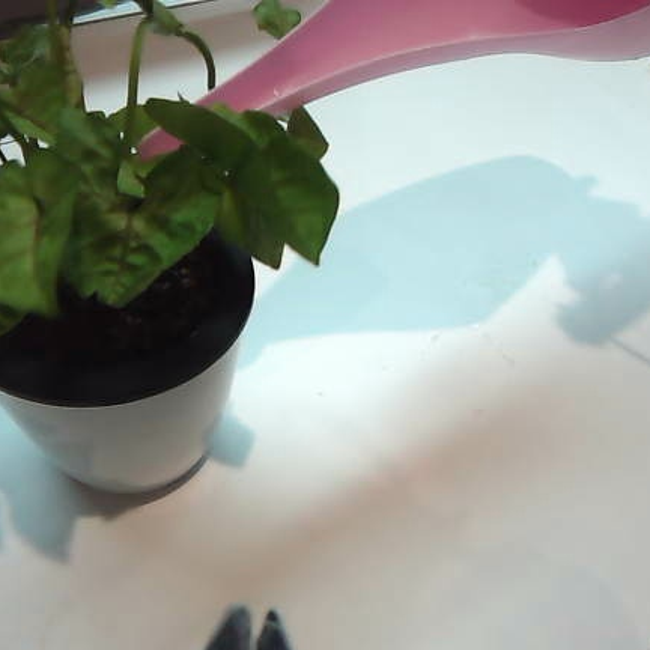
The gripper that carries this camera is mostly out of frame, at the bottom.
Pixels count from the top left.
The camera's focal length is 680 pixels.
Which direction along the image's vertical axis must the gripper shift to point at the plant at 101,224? up
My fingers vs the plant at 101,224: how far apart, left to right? 6.2 centimetres left
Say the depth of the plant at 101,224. 21.6 centimetres
